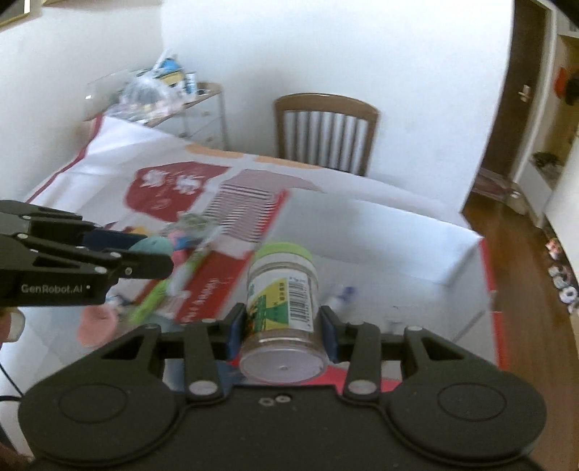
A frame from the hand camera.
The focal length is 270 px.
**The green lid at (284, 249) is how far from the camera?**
15cm

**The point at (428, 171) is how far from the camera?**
109cm

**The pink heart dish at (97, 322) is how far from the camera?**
31cm

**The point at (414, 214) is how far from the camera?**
31cm

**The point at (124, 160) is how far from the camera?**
66cm

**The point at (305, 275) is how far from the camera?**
14cm

